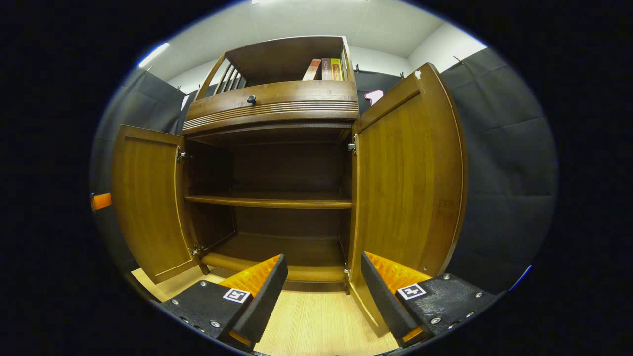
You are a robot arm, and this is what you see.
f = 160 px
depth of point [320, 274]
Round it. 43 cm.
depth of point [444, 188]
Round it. 12 cm.
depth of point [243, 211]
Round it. 81 cm.
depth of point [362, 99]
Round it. 95 cm.
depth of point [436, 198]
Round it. 13 cm.
